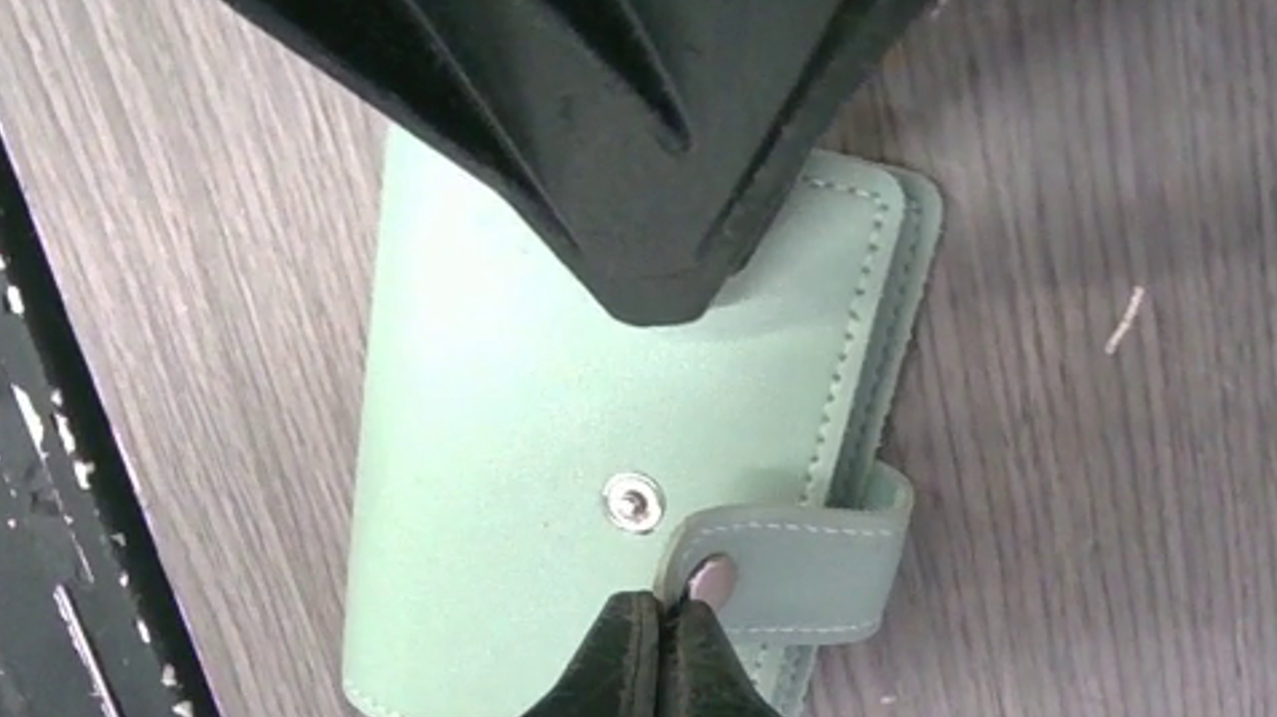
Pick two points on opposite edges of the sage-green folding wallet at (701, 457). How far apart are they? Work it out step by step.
Physical size ≈ 8.1 cm
Opposite edges: (363, 427), (897, 475)
Size in pixels = √((897 - 363)² + (475 - 427)²) = 536 px
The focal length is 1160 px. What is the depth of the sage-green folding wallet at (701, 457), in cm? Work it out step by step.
Depth = focal length × physical size / size in pixels = 1160 × 8.1 / 536 = 17.5 cm
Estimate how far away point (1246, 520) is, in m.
0.162
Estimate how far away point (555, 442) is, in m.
0.167
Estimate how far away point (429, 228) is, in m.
0.166
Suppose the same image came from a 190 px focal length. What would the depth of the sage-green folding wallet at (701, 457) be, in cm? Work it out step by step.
Depth = focal length × physical size / size in pixels = 190 × 8.1 / 536 = 2.9 cm
